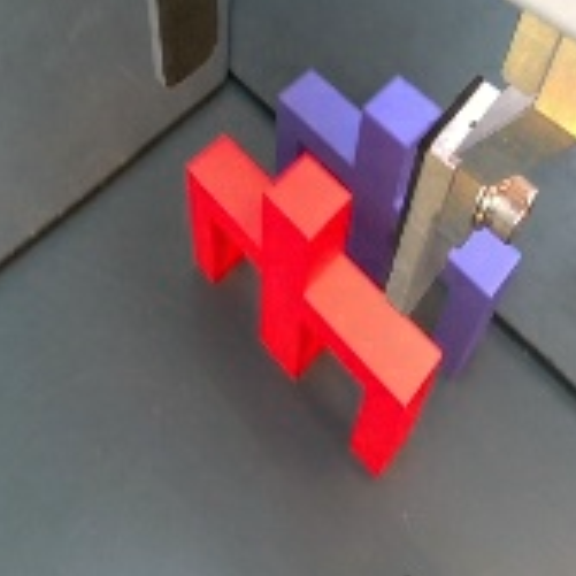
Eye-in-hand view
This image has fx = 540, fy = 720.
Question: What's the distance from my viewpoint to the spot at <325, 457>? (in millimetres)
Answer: Depth: 307 millimetres.

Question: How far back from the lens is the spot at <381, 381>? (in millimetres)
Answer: Roughly 253 millimetres from the viewpoint.

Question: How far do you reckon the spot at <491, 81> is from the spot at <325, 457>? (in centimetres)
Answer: approx 20.6 centimetres

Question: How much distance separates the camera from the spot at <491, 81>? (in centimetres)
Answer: 34.8 centimetres or so.

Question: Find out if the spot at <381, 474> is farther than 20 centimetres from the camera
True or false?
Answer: true

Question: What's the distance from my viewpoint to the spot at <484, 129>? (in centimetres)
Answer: It's roughly 10.4 centimetres from the lens.

